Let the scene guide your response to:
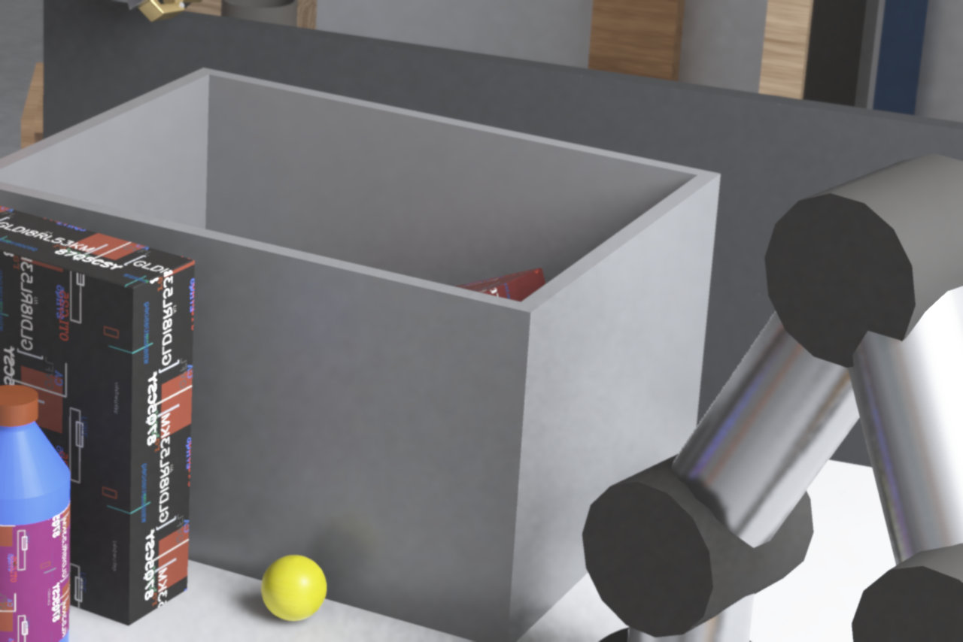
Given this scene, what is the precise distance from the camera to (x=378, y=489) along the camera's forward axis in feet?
5.515

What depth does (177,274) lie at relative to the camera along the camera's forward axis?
1630 mm

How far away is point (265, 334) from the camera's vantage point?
168.2cm

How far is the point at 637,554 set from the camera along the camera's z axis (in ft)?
5.032

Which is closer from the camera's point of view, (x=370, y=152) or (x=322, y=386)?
(x=322, y=386)

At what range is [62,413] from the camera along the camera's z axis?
5.421ft

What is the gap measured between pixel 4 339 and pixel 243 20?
2.543ft

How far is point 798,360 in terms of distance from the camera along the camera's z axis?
4.745 feet

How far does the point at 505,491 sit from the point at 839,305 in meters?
0.310

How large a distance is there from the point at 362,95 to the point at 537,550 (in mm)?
757

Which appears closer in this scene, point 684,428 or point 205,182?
point 684,428

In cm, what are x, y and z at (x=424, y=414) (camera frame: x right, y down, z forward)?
(-3.4, 5.6, 164.9)

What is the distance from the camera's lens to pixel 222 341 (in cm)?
169.8

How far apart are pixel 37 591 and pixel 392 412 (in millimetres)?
234

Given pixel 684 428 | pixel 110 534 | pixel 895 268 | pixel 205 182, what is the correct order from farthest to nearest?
1. pixel 205 182
2. pixel 684 428
3. pixel 110 534
4. pixel 895 268

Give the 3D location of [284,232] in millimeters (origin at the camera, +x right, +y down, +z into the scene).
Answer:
(-142, -64, 2002)

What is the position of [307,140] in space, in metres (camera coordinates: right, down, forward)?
(-0.123, -0.128, 1.969)

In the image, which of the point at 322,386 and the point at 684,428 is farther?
the point at 684,428

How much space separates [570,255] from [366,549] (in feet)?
1.004

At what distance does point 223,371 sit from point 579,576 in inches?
10.39

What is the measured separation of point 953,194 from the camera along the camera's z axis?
141.8cm

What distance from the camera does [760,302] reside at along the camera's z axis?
2313 mm

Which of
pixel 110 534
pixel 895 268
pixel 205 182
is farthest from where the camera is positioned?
pixel 205 182
